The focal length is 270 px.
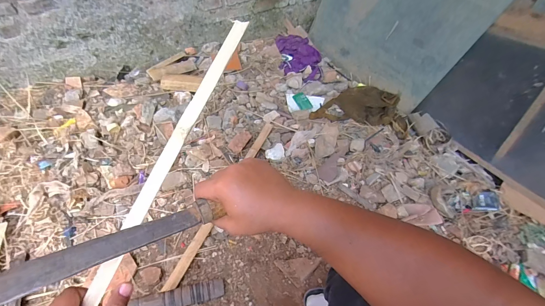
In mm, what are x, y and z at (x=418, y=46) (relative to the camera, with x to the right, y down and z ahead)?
(543, -397, 995)

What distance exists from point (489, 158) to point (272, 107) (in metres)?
0.770

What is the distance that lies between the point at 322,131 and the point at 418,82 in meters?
0.412

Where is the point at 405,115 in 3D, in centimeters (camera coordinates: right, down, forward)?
(53.1, -14.9, 106.8)

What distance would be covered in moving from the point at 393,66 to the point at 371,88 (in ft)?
0.404

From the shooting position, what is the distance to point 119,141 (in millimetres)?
973

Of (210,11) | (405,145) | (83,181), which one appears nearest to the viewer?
(83,181)

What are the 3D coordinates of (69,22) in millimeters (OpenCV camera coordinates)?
(-784, -507, 1035)

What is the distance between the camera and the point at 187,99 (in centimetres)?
111.3

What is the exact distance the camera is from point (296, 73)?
1.243m

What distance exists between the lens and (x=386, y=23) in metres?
1.072

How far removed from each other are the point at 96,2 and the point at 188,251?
100.0 cm

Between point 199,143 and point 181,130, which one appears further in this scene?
point 199,143

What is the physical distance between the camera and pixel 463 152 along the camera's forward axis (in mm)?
935

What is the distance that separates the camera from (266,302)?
0.719m

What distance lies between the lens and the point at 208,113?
1.088 meters

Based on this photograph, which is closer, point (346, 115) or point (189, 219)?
point (189, 219)

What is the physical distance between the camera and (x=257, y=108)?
111.2 cm

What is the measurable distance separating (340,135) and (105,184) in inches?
33.03

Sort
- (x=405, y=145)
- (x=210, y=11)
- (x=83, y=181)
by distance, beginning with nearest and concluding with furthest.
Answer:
(x=83, y=181) < (x=405, y=145) < (x=210, y=11)

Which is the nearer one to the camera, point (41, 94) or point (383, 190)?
point (383, 190)

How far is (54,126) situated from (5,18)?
0.406 meters

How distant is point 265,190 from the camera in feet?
1.038
